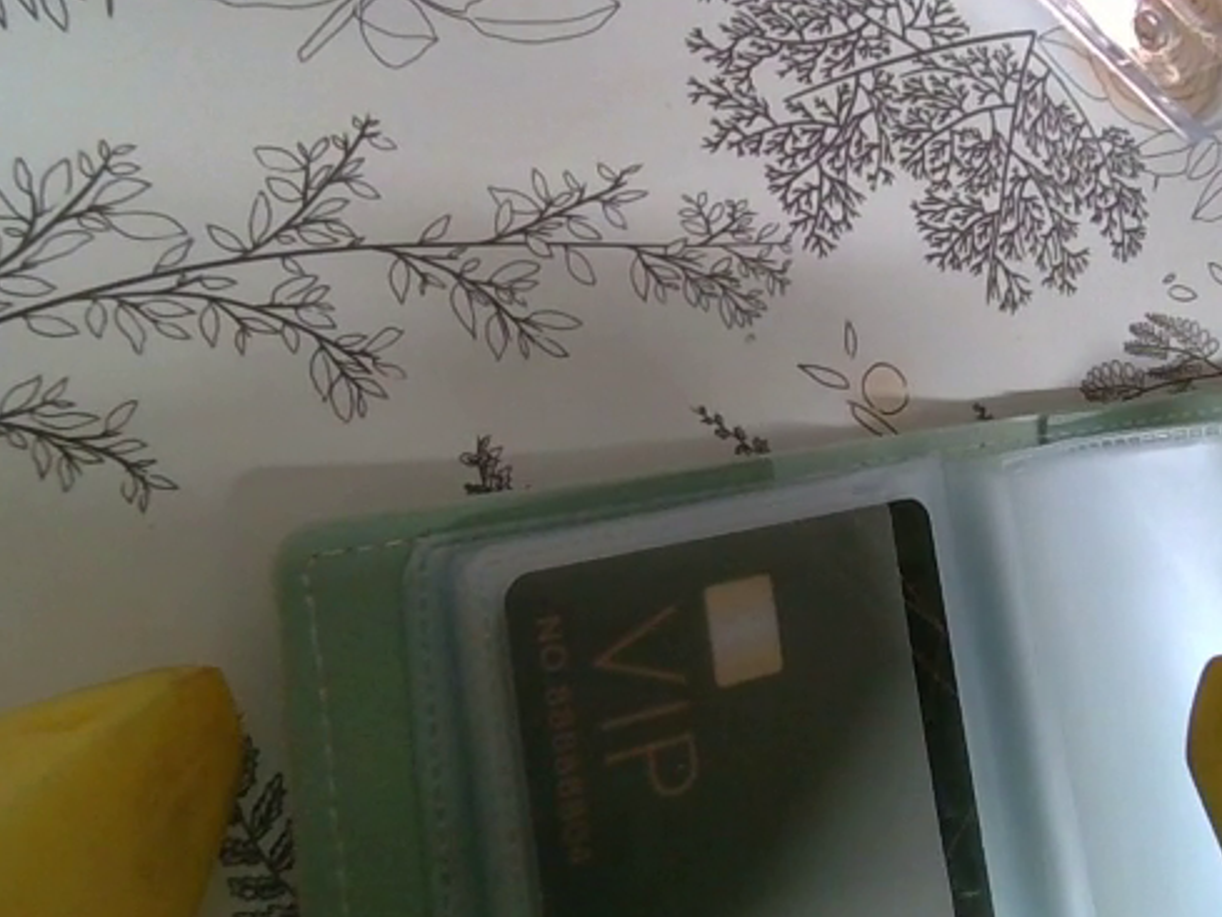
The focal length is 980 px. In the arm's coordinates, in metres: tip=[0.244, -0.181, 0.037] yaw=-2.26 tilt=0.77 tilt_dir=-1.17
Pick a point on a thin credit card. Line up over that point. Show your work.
Thin credit card: at (723, 735)
Where the gripper would land: (679, 693)
Error right in the image ≈ 0.005 m
Error up in the image ≈ -0.005 m
Image right, in the arm's axes = (cos(yaw), sin(yaw)) = (cos(-2.26), sin(-2.26)) = (-0.636, -0.772)
Image up, in the arm's axes = (-sin(yaw), cos(yaw)) = (0.772, -0.636)
Move = error right · image right + error up · image up = 0.005 · (-0.636, -0.772) + (-0.005) · (0.772, -0.636) = (-0.007, -0.001) m
Target = tip + move = (0.244, -0.181) + (-0.007, -0.001) = (0.237, -0.182) m
Distance to move = √((-0.007)² + (-0.001)²) = 0.007 m
Lined up before moving (within 0.02 m)? 0.007 < 0.02, so yes
